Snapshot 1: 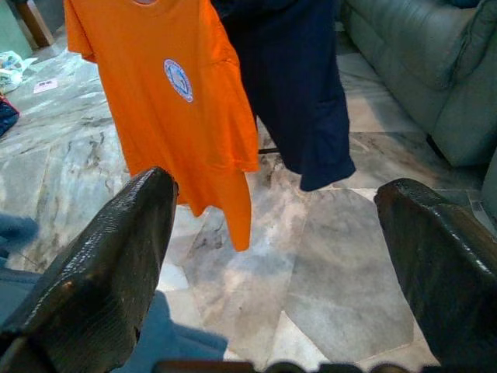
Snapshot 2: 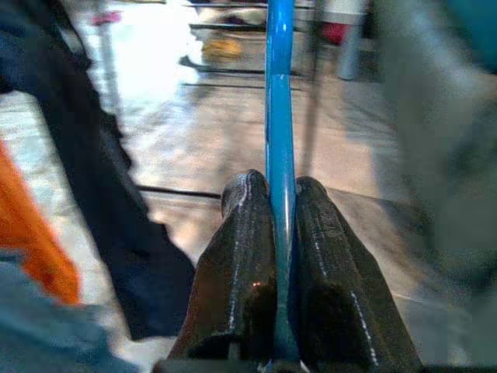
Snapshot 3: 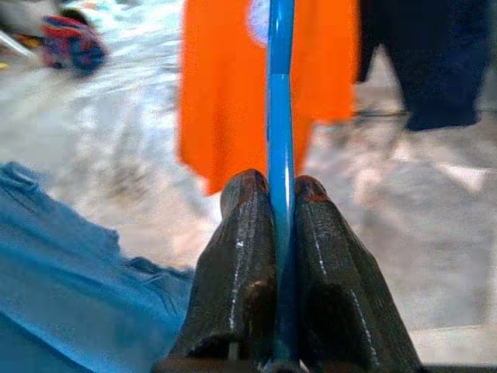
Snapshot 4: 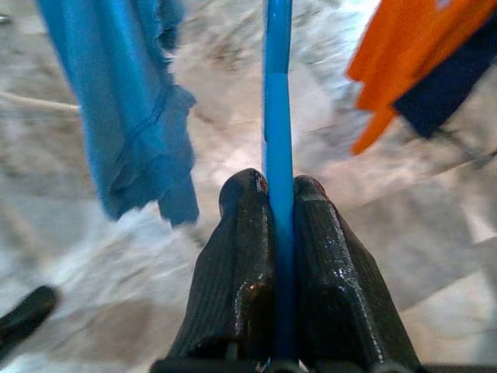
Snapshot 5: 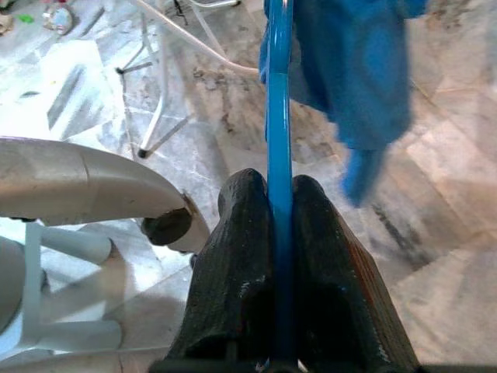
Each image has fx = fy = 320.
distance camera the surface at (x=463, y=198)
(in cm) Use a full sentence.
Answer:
Seen from the camera, the surface at (x=463, y=198) lies at a depth of 70.6 cm.
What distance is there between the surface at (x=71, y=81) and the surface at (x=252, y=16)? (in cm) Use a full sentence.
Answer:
Measured point to point, the surface at (x=71, y=81) and the surface at (x=252, y=16) are 78.3 cm apart.
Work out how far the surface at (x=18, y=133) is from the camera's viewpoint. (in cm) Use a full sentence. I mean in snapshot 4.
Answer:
The camera's distance to the surface at (x=18, y=133) comes out to 83.2 cm.
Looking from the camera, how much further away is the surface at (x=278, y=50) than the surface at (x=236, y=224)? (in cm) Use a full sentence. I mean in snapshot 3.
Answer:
Along the viewing axis, the surface at (x=278, y=50) lies beyond the surface at (x=236, y=224) by 3.5 cm.
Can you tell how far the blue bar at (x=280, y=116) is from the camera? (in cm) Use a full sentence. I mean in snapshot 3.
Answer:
Relative to the camera, the blue bar at (x=280, y=116) sits at a depth of 9.6 cm.
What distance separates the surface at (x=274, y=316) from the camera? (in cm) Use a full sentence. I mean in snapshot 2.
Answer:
The distance from the camera to the surface at (x=274, y=316) is 6.2 cm.
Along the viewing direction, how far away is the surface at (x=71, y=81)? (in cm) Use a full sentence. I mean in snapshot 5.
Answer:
The distance between the lens and the surface at (x=71, y=81) is 128.6 cm.
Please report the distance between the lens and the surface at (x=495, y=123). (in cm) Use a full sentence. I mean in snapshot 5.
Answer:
The z-distance from the camera to the surface at (x=495, y=123) is 76.2 cm.
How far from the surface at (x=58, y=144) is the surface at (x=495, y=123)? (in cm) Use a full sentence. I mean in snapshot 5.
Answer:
Going straight from the surface at (x=495, y=123) to the surface at (x=58, y=144) covers 92.0 cm.
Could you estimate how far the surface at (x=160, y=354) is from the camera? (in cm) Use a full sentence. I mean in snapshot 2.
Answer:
The surface at (x=160, y=354) appears at a camera distance of 63.3 cm.
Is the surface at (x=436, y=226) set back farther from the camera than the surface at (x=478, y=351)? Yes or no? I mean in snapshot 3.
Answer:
yes
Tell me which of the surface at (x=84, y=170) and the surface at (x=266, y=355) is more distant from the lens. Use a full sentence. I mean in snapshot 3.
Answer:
Comparing the surface at (x=84, y=170) with the surface at (x=266, y=355), the object at greater depth is the surface at (x=84, y=170).
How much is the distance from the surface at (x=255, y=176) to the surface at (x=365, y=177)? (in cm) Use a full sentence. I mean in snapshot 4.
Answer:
From the surface at (x=255, y=176) to the surface at (x=365, y=177) it is 90.8 cm.
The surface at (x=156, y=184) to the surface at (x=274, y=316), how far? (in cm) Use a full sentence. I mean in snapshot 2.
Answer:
Taking depth into account, the surface at (x=156, y=184) and the surface at (x=274, y=316) are 93.4 cm apart.
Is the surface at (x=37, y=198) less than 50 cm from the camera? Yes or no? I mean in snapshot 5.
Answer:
yes
